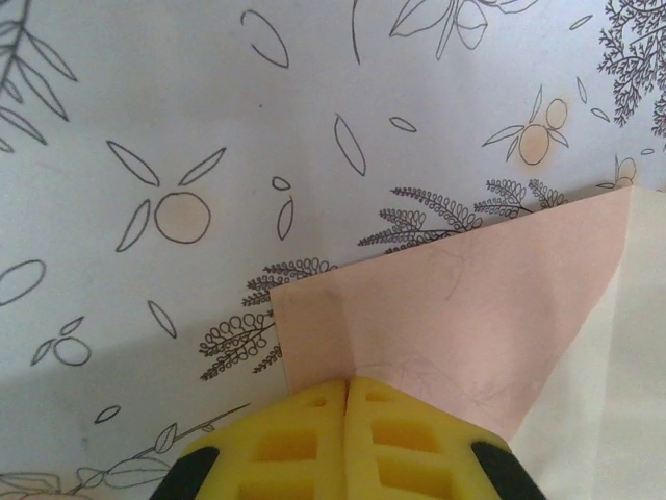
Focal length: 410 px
estimated depth of the point at (425, 139)	9.0cm.
estimated depth of the point at (125, 208)	6.6cm.
the point at (281, 65) depth (from camera)	7.2cm.
the point at (314, 129) z-depth	7.8cm.
the point at (321, 22) distance from viewpoint	7.4cm.
the point at (278, 85) depth (from camera)	7.3cm.
depth reading for the point at (125, 113)	6.3cm.
